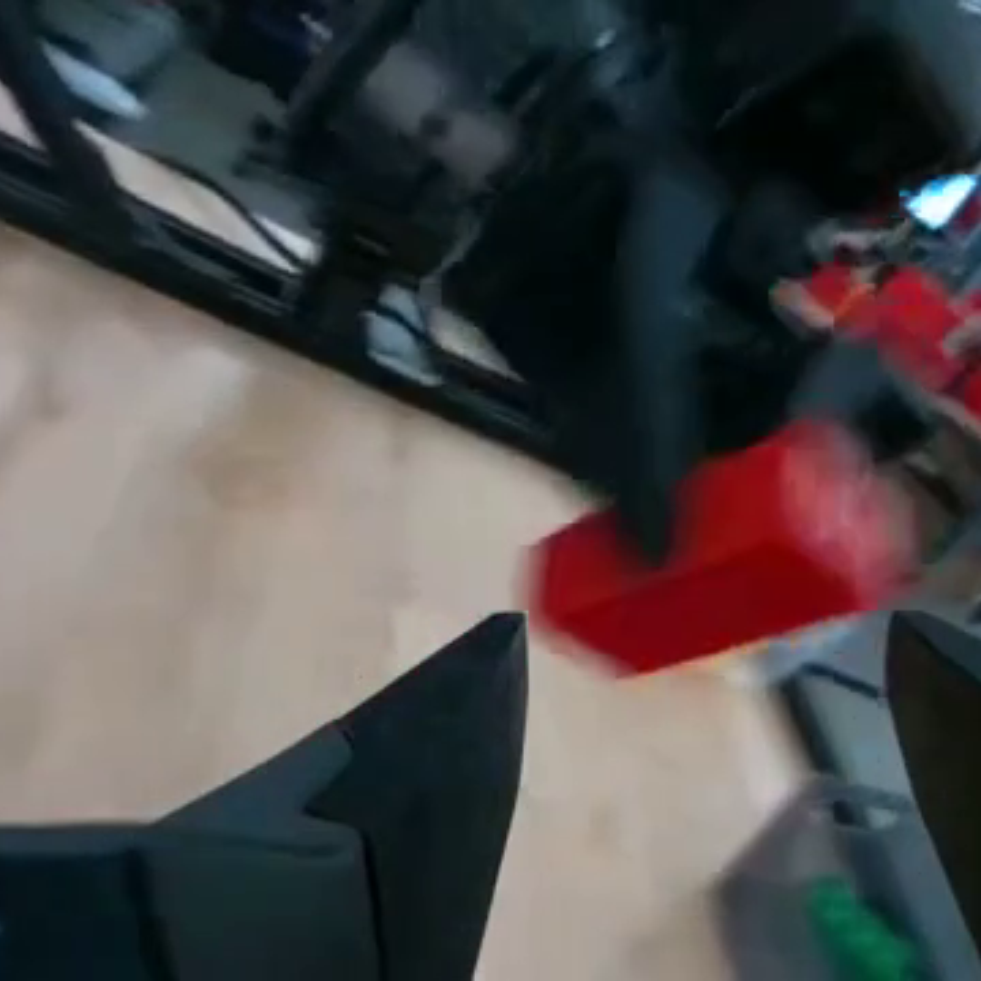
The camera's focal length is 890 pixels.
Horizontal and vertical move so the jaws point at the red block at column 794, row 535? 1.8 centimeters right / 0.1 centimeters up
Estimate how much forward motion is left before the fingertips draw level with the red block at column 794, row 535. 3.3 centimeters
